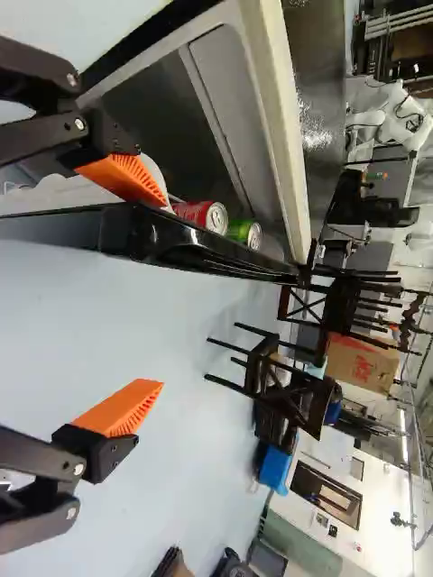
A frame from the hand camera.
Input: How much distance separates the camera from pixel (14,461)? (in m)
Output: 0.08
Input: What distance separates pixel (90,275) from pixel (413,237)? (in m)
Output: 2.15
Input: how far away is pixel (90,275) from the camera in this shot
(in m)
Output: 0.86
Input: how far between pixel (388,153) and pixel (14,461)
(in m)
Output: 3.18
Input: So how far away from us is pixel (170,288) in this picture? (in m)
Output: 1.26
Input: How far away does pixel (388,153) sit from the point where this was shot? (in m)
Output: 2.13
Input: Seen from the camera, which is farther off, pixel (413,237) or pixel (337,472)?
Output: pixel (337,472)
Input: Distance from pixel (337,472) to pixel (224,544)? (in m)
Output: 4.04
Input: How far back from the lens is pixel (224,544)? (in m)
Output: 3.34
